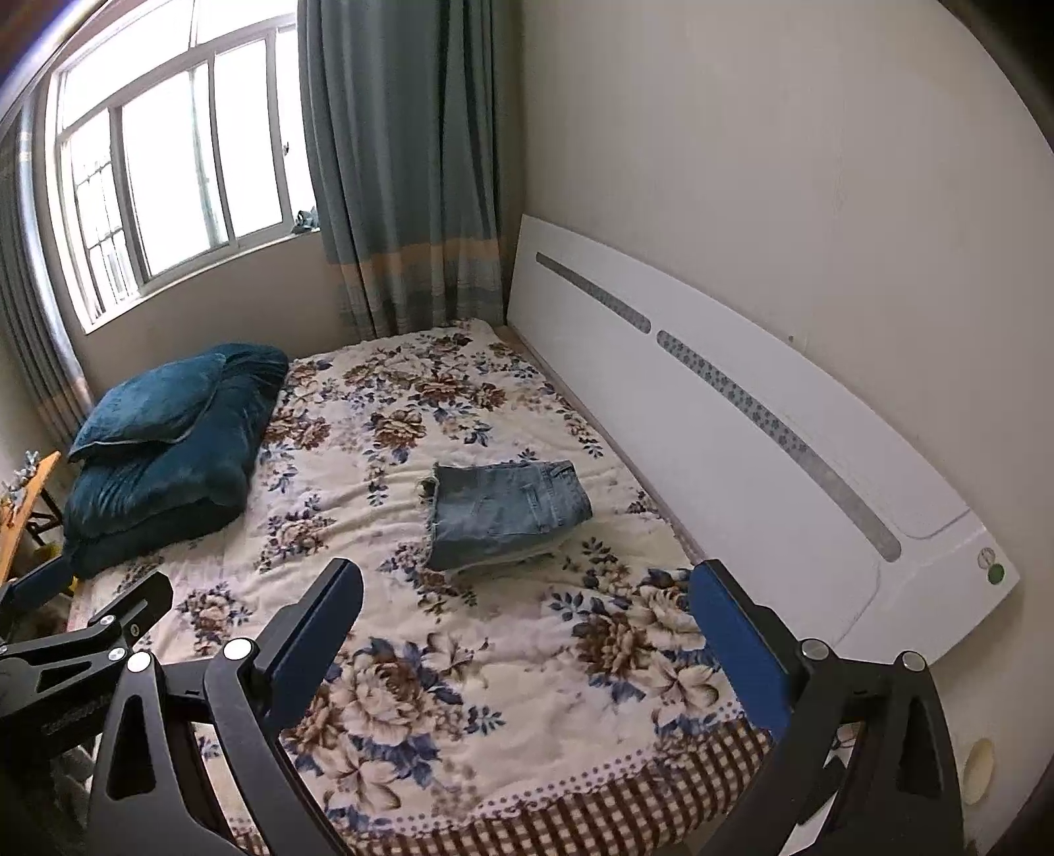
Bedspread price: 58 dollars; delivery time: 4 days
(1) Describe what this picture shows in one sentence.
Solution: A gripper is held over a bed with a floral cover, on which lie a folded denim garment and a pile of dark teal bedding, with a window and a white headboard nearby.
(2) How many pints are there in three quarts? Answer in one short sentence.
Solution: There are six pints in three quarts.
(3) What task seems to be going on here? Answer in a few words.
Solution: Folding clothes on a bed
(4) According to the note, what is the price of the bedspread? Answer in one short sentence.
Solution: The bedspread costs 58 dollars.
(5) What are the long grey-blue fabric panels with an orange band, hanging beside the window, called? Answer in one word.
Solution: Curtains
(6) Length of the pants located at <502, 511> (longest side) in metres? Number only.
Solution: 0.326
